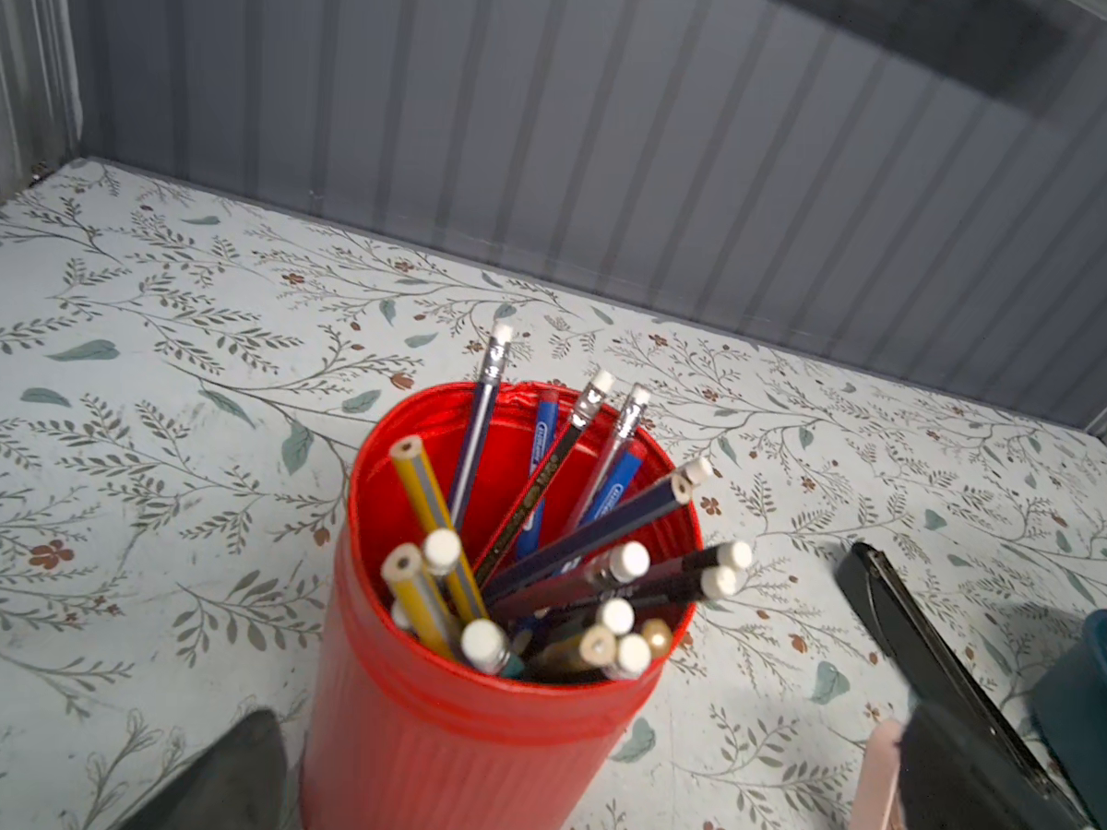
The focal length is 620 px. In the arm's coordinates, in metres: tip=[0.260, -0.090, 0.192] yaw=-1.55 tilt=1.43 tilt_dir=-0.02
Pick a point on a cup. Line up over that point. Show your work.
Cup: at (461, 773)
Where the gripper would land: below the picture
Gap right in the picture ≈ -0.009 m
Gap up in the picture ≈ 0.025 m
Picture right, in the arm's axes = (cos(yaw), sin(yaw)) = (cos(-1.55), sin(-1.55)) = (0.021, -1.000)
Picture up, in the arm's axes = (-sin(yaw), cos(yaw)) = (1.000, 0.021)
Move = gap right · picture right + gap up · picture up = -0.009 · (0.021, -1.000) + 0.025 · (1.000, 0.021) = (0.025, 0.010) m
Target = tip + move = (0.260, -0.090) + (0.025, 0.010) = (0.285, -0.080) m
Distance to move = √(0.025² + 0.010²) = 0.027 m
Already lined up (within 0.02 m)? 0.027 ≥ 0.02, so no
